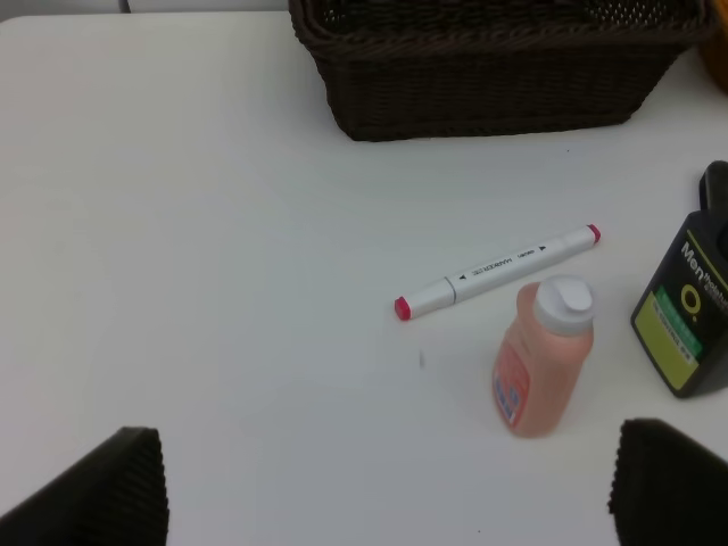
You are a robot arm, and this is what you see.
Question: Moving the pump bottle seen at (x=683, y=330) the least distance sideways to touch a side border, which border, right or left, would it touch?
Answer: Right

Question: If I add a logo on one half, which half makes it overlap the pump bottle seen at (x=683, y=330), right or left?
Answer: Right

